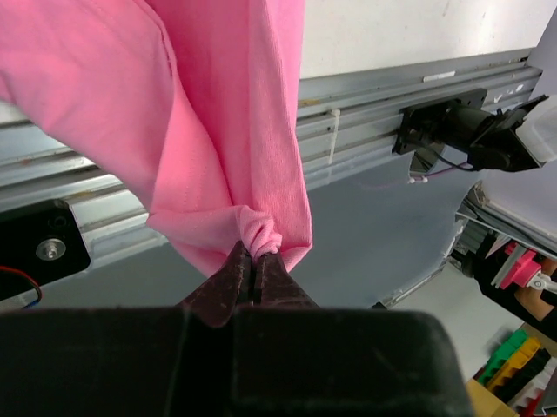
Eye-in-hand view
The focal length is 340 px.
1. Estimate the distance between the camera and the surface at column 484, row 185. Reply in plain English.
The depth at the surface at column 484, row 185 is 772 mm.
2. I'd like the distance from the camera to the surface at column 281, row 155. Reply in plain English.
The range from the camera to the surface at column 281, row 155 is 143 mm.
3. Does the surface at column 258, row 154 appear deeper in the image than the surface at column 214, row 178?
no
